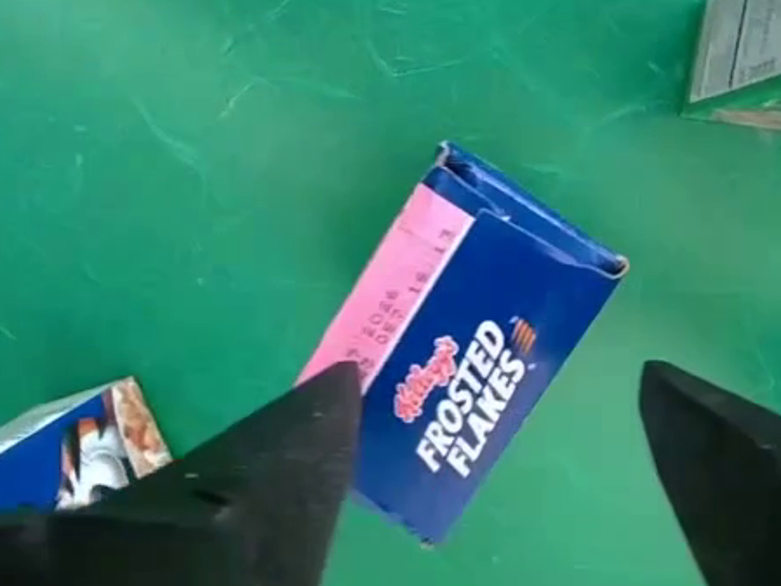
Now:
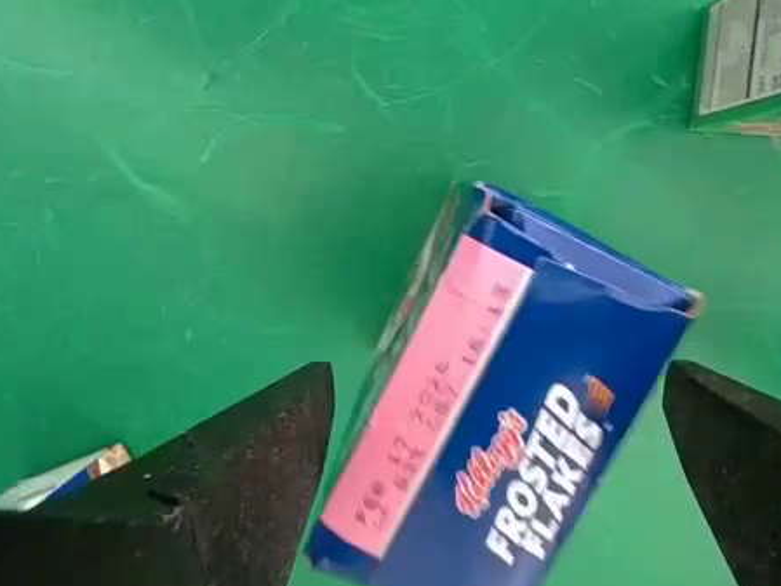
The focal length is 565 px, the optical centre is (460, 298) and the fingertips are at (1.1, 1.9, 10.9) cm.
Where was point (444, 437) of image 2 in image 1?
[390, 351]
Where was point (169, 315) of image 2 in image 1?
[181, 259]
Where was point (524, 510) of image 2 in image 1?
[451, 426]
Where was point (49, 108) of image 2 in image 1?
[85, 60]
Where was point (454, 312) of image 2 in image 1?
[406, 248]
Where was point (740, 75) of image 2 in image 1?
[725, 65]
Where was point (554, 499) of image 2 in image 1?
[477, 423]
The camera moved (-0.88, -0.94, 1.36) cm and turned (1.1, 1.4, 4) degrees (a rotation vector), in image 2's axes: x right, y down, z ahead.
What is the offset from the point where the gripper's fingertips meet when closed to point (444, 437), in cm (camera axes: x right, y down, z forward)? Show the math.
In image 1: (390, 351)
Lens distortion: small
Without the rotation = (390, 351) rotated by (-1.1, -1.4, -4) degrees = (380, 367)
Parallax in y = 367 - 437 = -70 px
Pixels from centre = 367 - 298 = 69 px
Depth = (focal length · move down - pixels from centre · move ahead) / parallax = (565 · (-0.94) - 69 · 1.36) / (-70) = (-531.1 - 93.84) / (-70) = -624.94 / (-70) = 8.9 cm
Right of the camera = (x - centre x) · depth / focal length = (444 - 460) · 8.9 / 565 = -0.3 cm
Down from the camera = (y - centre y) · depth / focal length = (437 - 298) · 8.9 / 565 = 2.2 cm
From the fingertips = (right, down, depth) - fingertips = (-0.3, 2.2, 8.9) - (1.1, 1.9, 10.9) = (-1.4, 0.3, -2.0) cm
Between the fingers? yes
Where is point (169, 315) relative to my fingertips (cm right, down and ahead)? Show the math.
In image 1: (181, 259)
Lens distortion: small
Without the rotation = (181, 259) rotated by (-1.1, -1.4, -4) degrees = (162, 290)
Parallax in y = 290 - 315 = -25 px
Pixels from centre = 290 - 298 = -8 px
Depth = (focal length · move down - pixels from centre · move ahead) / parallax = (565 · (-0.94) - (-8) · 1.36) / (-25) = (-531.1 - (-10.88)) / (-25) = -520.22 / (-25) = 20.8 cm
Right of the camera = (x - centre x) · depth / focal length = (169 - 460) · 20.8 / 565 = -10.7 cm
Down from the camera = (y - centre y) · depth / focal length = (315 - 298) · 20.8 / 565 = 0.6 cm
From the fingertips = (right, down, depth) - fingertips = (-10.7, 0.6, 20.8) - (1.1, 1.9, 10.9) = (-11.8, -1.3, 9.9) cm
Between the fingers? no
